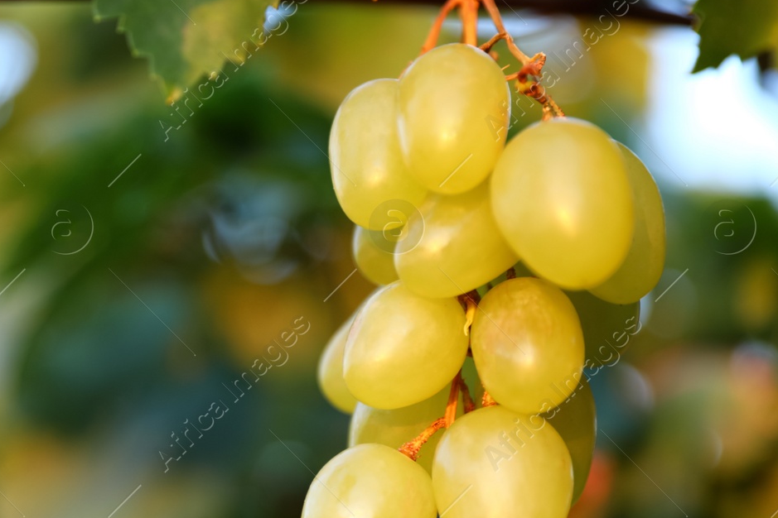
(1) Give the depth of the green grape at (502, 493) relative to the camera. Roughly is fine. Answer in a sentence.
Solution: Seen from the camera, the green grape at (502, 493) lies at a depth of 18 cm.
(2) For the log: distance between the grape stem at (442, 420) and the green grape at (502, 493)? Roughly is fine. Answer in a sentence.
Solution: The grape stem at (442, 420) and the green grape at (502, 493) sit about 2 cm from each other.
